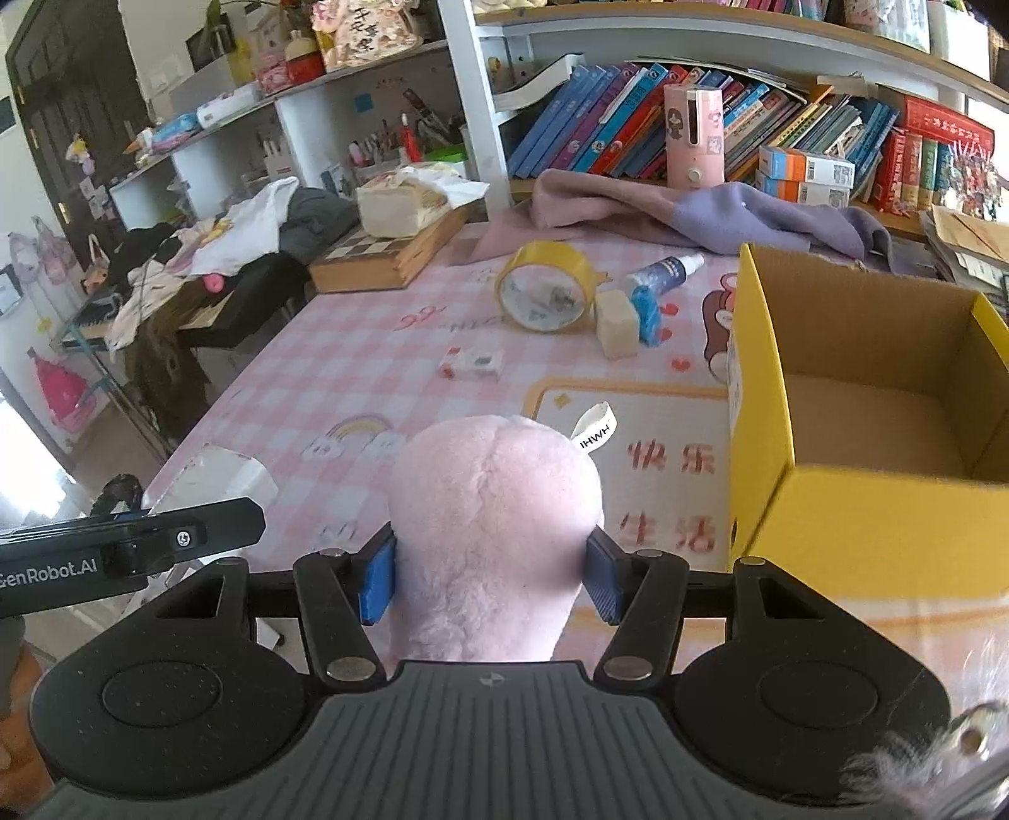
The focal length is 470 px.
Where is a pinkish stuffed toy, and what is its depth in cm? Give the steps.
Location: (495, 505)
Opposite edges: (397, 538), (586, 538)
Apparent span = 586 - 397 = 189 px
True span ≈ 5.0 cm
Distance = focal length * true span / apparent span = 470 * 5.0 / 189 = 12.4 cm
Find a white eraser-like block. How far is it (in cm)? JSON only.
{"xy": [615, 311], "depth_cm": 39.2}
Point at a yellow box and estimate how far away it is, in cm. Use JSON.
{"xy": [870, 385], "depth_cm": 31.8}
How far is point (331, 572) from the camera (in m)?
0.086
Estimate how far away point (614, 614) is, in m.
0.093
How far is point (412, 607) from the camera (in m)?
0.116
